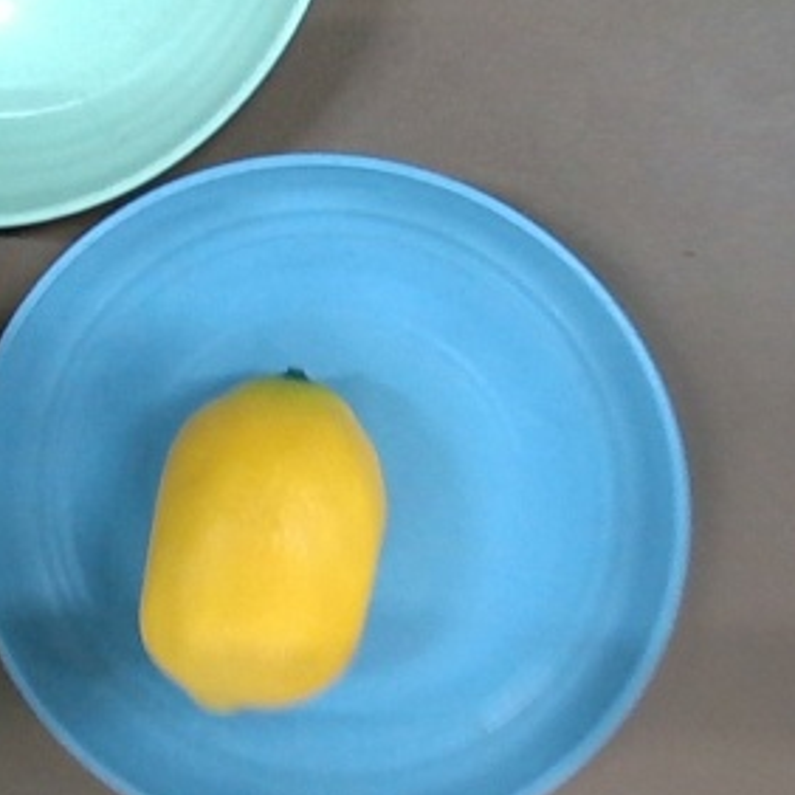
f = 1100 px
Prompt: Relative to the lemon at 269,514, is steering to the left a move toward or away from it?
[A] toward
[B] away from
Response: A

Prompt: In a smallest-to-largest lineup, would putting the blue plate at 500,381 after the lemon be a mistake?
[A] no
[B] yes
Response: A

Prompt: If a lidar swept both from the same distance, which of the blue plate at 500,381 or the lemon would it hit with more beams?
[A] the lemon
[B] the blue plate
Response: B

